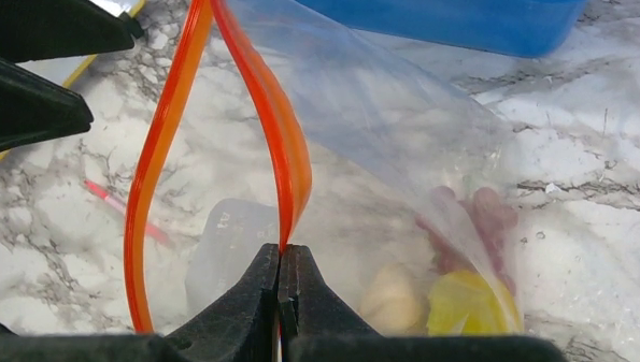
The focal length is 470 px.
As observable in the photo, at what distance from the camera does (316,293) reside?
0.10m

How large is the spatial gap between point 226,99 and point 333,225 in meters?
0.18

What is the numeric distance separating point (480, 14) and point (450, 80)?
0.07 m

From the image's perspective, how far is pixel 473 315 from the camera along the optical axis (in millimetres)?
332

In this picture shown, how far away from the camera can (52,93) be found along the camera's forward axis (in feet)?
0.51

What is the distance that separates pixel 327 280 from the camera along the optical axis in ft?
1.26

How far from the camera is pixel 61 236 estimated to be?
497mm

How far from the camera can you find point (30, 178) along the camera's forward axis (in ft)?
1.77

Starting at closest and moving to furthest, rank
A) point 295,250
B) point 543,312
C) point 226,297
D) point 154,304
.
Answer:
1. point 226,297
2. point 295,250
3. point 543,312
4. point 154,304

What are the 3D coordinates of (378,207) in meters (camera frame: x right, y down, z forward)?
(0.048, 0.023, 0.392)

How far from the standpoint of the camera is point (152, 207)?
0.47m

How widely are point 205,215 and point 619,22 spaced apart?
0.39 metres

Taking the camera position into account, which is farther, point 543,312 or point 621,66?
point 621,66

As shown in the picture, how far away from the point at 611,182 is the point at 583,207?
1.06 inches

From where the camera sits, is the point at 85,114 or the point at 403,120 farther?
the point at 403,120

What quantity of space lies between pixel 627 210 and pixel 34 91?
0.36 meters

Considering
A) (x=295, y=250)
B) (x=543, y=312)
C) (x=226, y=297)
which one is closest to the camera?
(x=226, y=297)

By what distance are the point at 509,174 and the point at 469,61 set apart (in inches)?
4.18

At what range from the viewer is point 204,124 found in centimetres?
47.8

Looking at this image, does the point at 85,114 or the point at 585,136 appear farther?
the point at 585,136

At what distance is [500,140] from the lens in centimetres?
37.5

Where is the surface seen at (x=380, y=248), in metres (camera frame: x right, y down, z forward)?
(0.049, 0.055, 0.380)

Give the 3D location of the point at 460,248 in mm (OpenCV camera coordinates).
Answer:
(105, 51, 350)
